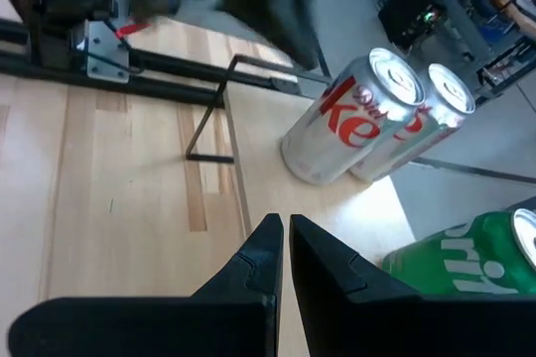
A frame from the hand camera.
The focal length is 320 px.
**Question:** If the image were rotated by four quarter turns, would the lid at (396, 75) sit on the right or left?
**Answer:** right

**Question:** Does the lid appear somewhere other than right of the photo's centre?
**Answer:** no

